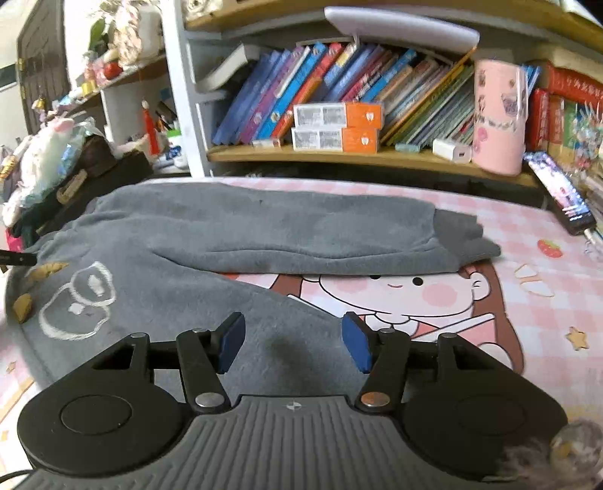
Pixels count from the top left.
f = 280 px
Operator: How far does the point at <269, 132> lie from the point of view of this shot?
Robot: About 506 millimeters.
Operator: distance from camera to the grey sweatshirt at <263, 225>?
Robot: Approximately 283 millimeters.
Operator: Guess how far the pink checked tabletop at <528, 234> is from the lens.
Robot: Somewhere near 238 millimeters.
